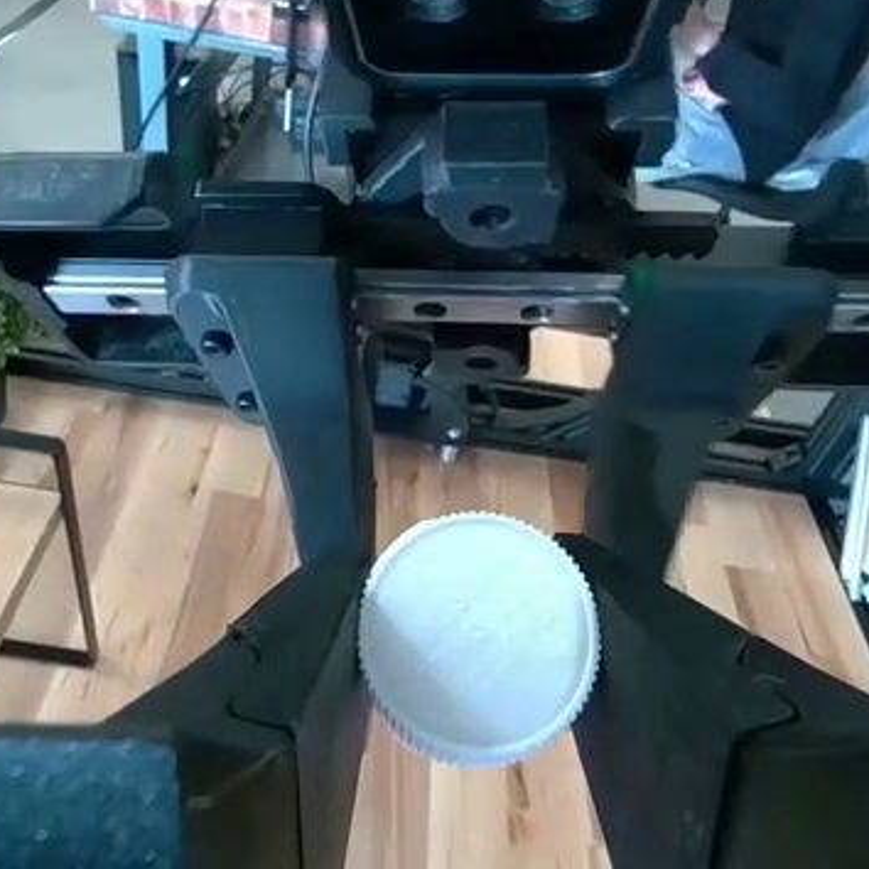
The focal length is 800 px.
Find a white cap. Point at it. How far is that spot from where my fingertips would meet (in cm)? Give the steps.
Where the fingertips would meet: pixel (476, 572), depth: about 11.0 cm
White cap: pixel (477, 637), depth: about 8.4 cm
Forward = object depth - fingertip depth = 8.4 - 11.0 = -2.6 cm
Right of the fingertips: about -0.2 cm
Down from the fingertips: about 0.2 cm
Distance = sqrt(forward^2 + right^2 + down^2) = sqrt((-2.6)^2 + (-0.2)^2 + 0.2^2) = 2.6 cm
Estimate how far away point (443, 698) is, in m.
0.083
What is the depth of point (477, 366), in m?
0.189
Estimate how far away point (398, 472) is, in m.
0.613
